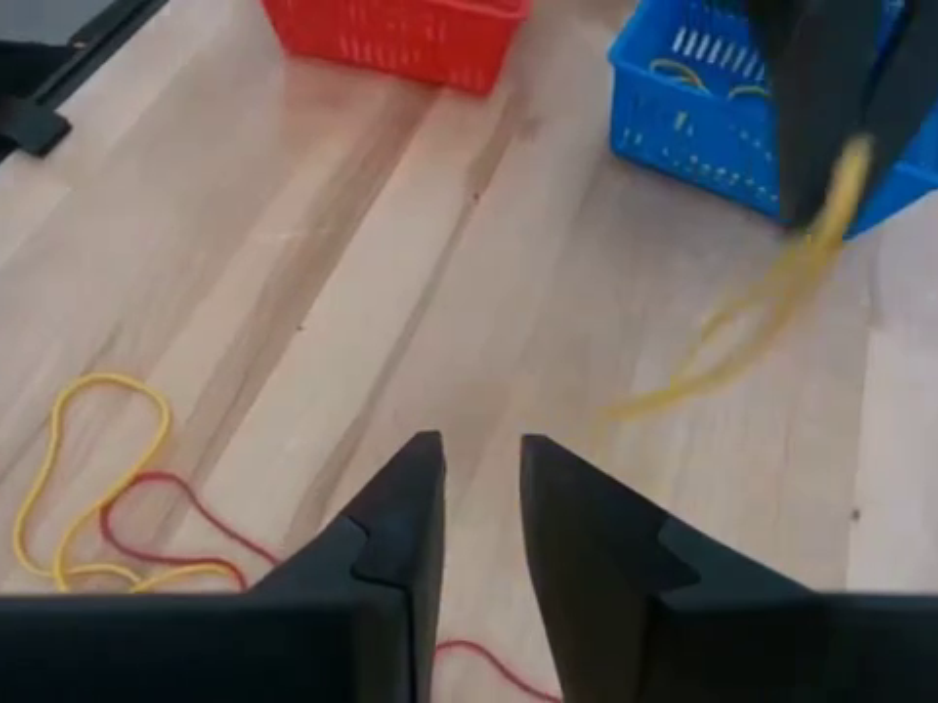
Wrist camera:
Q1. Does the gripper move away from the blue basket at pixel (x=696, y=133) when it travels right?
A1. no

Q2. Is the red basket at pixel (x=426, y=40) within 69 cm of the gripper's fingertips in a straight line?
A2. yes

